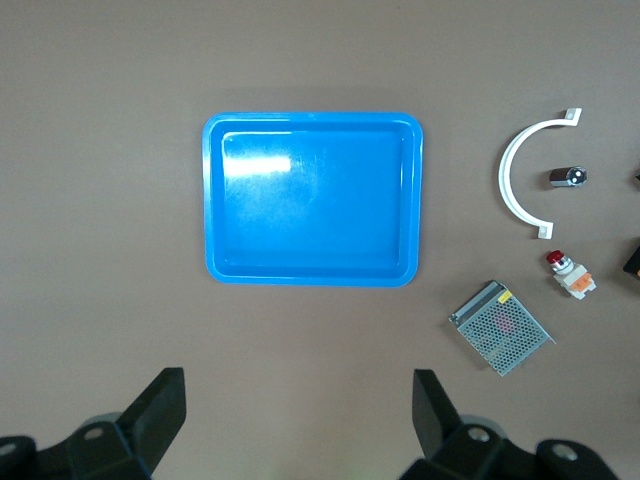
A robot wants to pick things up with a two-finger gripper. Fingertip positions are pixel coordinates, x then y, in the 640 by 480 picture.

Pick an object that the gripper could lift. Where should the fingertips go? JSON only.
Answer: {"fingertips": [[563, 193], [564, 161]]}

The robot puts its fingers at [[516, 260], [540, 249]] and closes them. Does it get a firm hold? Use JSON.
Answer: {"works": false, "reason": "misses"}

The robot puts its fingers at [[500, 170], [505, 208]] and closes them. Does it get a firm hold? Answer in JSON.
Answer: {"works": false, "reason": "too_narrow"}

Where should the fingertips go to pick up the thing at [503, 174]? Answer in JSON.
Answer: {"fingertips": [[491, 166], [512, 169]]}

